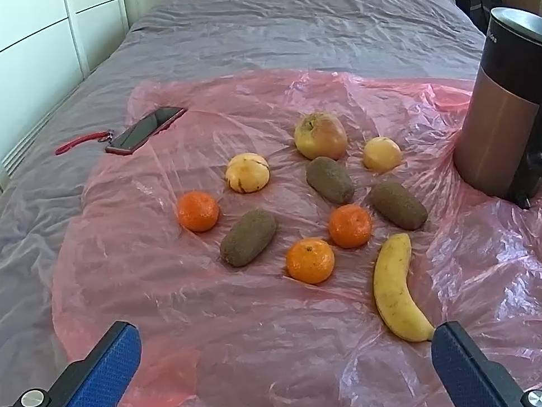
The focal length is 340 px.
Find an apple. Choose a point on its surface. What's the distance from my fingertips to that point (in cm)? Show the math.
Where the fingertips would meet: pixel (282, 314), depth: about 13.1 cm
Apple: pixel (320, 136), depth: about 44.4 cm
Forward = object depth - fingertip depth = 44.4 - 13.1 = 31.3 cm
Right of the fingertips: about 4.9 cm
Down from the fingertips: about -15.3 cm
Distance = sqrt(forward^2 + right^2 + down^2) = sqrt(31.3^2 + 4.9^2 + (-15.3)^2) = 35.2 cm
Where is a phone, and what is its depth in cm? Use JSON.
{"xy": [145, 122], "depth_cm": 59.7}
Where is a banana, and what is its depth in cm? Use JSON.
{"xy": [397, 290], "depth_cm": 29.0}
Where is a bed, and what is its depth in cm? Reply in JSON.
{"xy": [293, 15], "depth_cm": 113.0}
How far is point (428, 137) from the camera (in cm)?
47.5
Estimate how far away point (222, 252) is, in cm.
34.1
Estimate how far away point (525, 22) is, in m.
0.268
